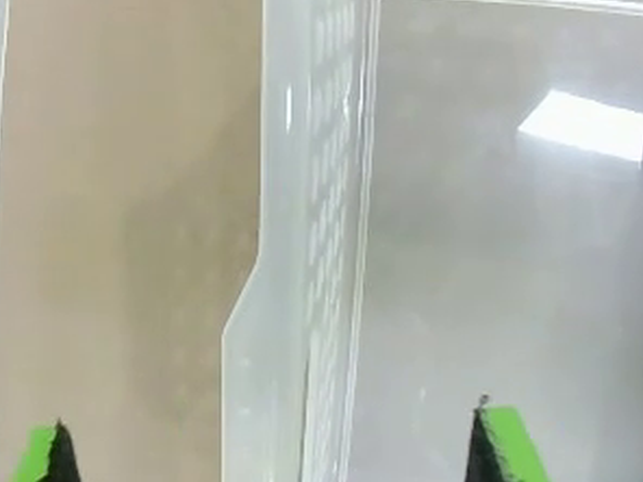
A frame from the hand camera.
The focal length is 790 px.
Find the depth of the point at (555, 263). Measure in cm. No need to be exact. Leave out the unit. 20
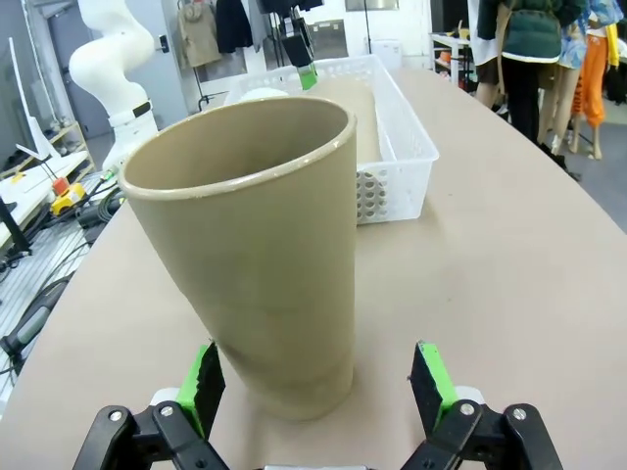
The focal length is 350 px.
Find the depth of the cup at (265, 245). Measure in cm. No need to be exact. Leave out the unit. 10
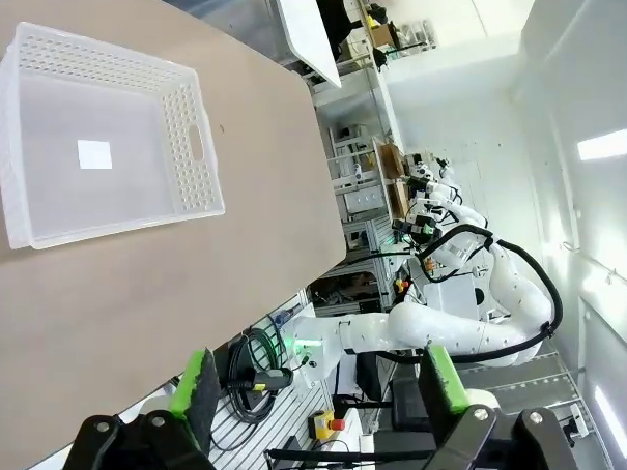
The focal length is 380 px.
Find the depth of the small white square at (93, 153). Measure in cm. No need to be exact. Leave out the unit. 39
